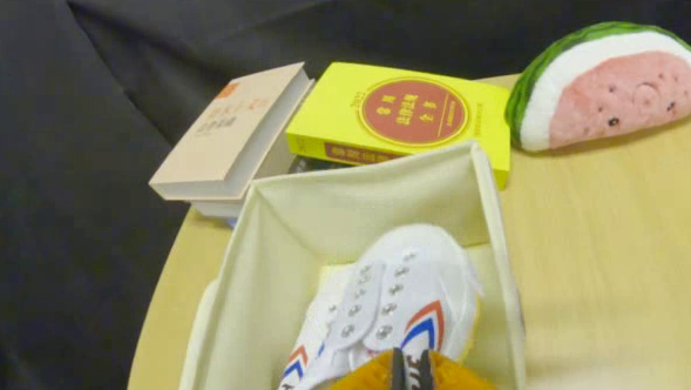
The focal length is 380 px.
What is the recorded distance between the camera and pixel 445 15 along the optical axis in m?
0.530

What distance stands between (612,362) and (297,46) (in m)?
0.684

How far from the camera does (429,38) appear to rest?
0.567m

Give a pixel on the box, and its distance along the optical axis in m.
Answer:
(248, 274), 0.275 m

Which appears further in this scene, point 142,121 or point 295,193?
point 142,121

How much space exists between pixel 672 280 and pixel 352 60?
60.4cm

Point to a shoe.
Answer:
(394, 303)

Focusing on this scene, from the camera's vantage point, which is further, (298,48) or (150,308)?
(298,48)

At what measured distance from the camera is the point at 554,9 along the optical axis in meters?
0.469

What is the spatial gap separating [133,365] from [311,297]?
1.106 ft

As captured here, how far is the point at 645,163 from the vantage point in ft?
1.120

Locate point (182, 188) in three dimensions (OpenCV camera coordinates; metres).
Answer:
(-0.206, -0.008, 0.442)

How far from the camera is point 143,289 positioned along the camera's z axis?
768 millimetres

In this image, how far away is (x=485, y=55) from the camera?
568 mm

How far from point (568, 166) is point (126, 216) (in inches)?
33.81

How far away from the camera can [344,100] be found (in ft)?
1.486

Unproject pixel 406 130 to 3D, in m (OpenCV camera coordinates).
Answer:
(0.066, -0.081, 0.410)

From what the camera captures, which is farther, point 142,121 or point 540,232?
point 142,121

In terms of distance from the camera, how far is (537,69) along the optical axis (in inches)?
14.52
